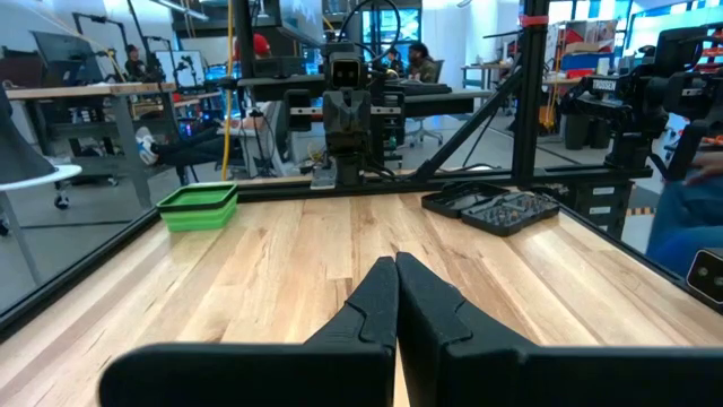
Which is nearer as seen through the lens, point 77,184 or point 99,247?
point 99,247

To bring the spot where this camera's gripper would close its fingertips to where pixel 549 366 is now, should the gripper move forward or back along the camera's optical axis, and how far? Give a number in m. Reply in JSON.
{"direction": "back", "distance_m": 0.075}

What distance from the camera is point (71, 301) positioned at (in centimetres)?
45.8

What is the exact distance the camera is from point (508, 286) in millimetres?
442

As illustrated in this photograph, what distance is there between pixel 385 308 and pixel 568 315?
1.298 ft

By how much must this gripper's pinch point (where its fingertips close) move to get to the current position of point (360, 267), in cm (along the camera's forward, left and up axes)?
(39.2, 1.5, -6.3)

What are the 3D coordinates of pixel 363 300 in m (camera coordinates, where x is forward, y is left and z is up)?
(0.074, 0.000, -0.019)

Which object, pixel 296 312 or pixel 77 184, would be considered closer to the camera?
pixel 296 312

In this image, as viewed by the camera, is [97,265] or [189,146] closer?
[97,265]

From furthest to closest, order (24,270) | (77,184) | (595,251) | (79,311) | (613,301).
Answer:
(77,184), (24,270), (595,251), (79,311), (613,301)

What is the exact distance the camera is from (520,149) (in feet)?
2.53

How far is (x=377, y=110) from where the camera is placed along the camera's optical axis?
0.61m

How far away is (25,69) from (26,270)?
57.81 inches

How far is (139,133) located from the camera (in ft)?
9.31

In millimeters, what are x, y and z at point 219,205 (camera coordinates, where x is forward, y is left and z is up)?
(643, 255, 3)

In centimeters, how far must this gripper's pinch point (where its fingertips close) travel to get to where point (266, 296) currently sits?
37.5

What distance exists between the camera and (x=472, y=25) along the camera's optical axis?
448.3 centimetres

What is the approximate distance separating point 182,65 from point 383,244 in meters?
4.28

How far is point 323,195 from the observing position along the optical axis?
76.7 cm

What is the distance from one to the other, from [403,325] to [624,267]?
0.50 metres

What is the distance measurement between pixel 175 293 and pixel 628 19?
4.90 m

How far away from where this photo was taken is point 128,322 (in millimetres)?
415

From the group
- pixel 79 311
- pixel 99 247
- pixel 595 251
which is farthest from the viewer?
pixel 99 247

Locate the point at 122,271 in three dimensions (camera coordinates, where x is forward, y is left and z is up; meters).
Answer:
(0.521, 0.348, -0.093)

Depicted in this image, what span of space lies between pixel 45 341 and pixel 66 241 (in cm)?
252.1

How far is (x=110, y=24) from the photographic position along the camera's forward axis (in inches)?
140.43

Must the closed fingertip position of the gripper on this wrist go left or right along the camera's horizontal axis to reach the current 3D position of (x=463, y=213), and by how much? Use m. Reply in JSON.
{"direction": "right", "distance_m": 0.155}
